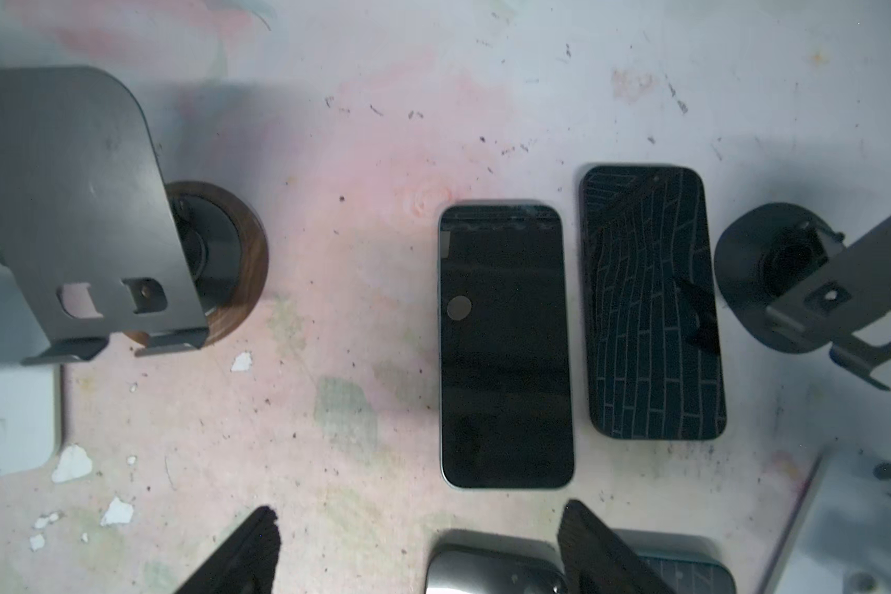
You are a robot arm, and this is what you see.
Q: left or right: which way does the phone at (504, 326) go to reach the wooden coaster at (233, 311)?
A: left
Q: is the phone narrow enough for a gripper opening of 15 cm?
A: yes
